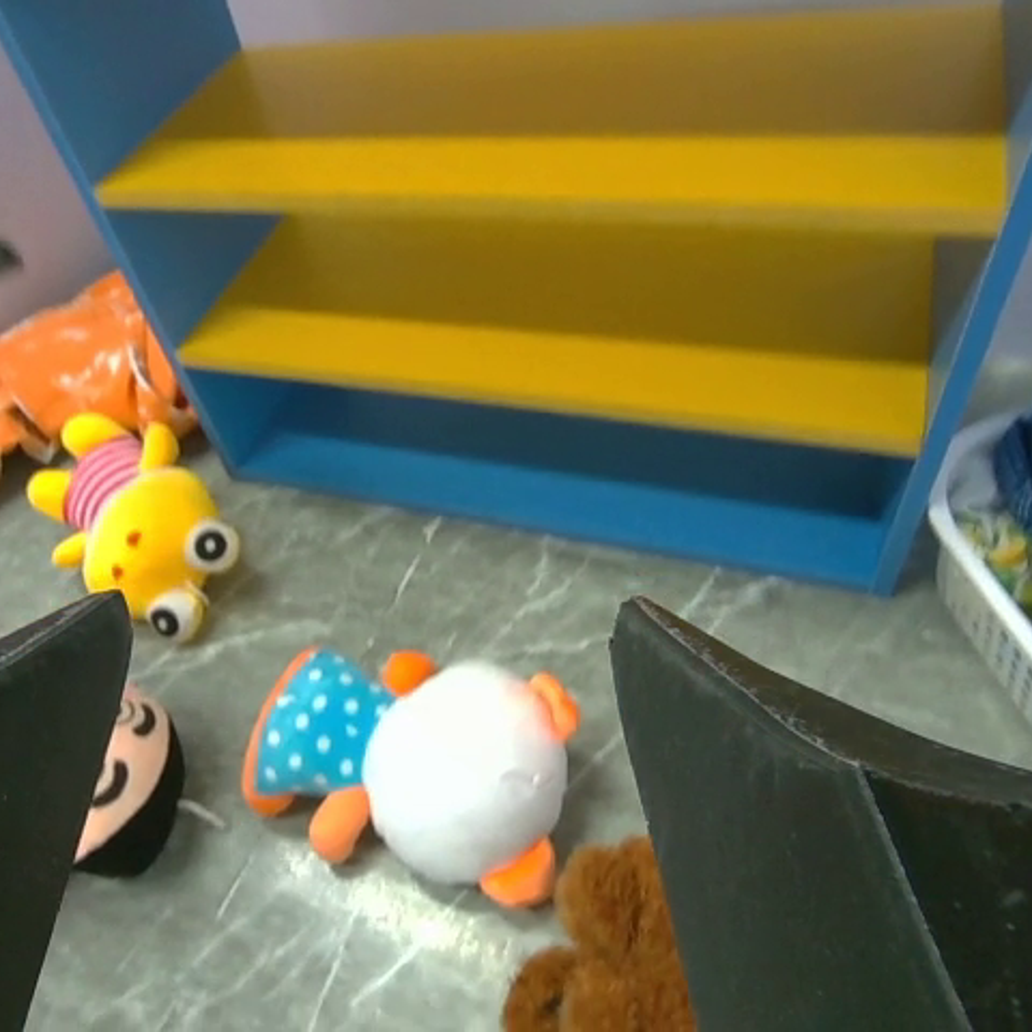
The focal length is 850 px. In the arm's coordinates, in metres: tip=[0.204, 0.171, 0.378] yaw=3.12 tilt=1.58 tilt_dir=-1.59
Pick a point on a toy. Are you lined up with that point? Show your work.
Toy: at (452, 764)
Going straight down, the gripper lands at: (553, 1007)
Error right in the image: about -0.036 m
Error up in the image: about 0.104 m
Image right, in the arm's axes = (cos(yaw), sin(yaw)) = (cos(3.12), sin(3.12)) = (-1.000, 0.022)
Image up, in the arm's axes = (-sin(yaw), cos(yaw)) = (-0.022, -1.000)
Move = error right * image right + error up * image up = -0.036 * (-1.000, 0.022) + 0.104 * (-0.022, -1.000) = (0.034, -0.105) m
Goal = tip + move = (0.204, 0.171) + (0.034, -0.105) = (0.238, 0.066) m
Distance to move = sqrt(0.034^2 + (-0.105)^2) = 0.110 m
Lined up (within 0.02 m)? 0.110 >= 0.02, so no
